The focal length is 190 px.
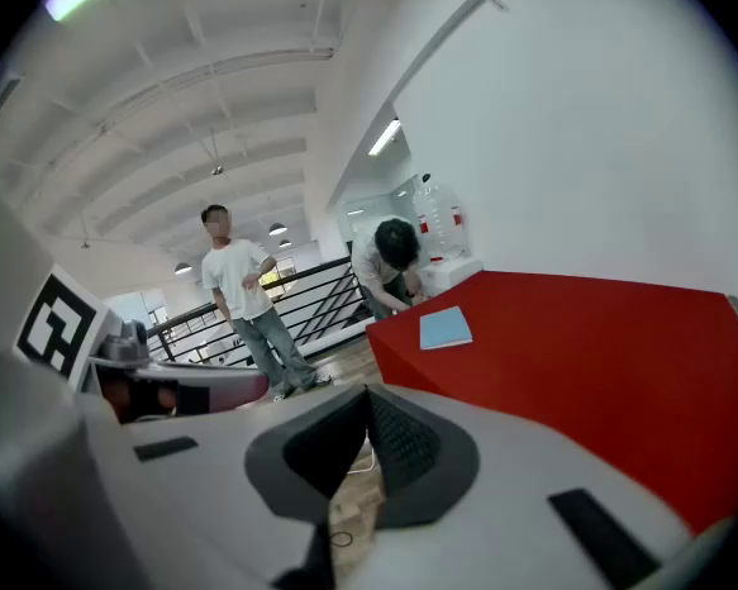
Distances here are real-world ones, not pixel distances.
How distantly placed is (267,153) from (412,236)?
439.5 cm

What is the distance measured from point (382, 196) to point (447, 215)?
459.7cm

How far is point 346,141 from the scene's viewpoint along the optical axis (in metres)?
1.93

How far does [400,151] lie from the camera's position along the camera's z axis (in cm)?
381.1

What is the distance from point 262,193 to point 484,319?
19.587 ft

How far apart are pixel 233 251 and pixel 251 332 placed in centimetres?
71.6

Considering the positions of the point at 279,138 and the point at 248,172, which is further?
the point at 248,172

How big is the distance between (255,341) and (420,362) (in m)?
1.60

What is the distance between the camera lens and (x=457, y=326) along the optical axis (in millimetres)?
574

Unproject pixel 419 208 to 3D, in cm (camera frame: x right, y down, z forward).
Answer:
(29.5, -50.2, 103.1)

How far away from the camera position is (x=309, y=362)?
2198 millimetres

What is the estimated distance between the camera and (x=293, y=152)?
3.52 meters

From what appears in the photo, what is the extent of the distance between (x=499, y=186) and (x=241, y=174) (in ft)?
16.78

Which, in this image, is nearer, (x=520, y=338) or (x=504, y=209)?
(x=520, y=338)

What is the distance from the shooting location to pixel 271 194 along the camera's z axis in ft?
15.67

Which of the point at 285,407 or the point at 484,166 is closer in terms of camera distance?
the point at 285,407

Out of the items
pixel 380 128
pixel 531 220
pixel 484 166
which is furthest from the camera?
pixel 380 128

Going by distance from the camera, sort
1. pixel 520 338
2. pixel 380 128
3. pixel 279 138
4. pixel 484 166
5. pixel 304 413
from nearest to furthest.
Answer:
pixel 304 413, pixel 520 338, pixel 484 166, pixel 380 128, pixel 279 138

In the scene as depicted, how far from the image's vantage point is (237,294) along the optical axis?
138.1 cm

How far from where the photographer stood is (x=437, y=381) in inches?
15.71

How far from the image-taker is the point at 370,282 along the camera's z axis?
1.19 meters

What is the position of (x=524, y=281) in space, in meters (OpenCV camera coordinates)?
(0.693, -0.055, 0.717)

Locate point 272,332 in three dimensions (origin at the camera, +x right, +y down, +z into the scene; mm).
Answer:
(-847, 334, 1565)
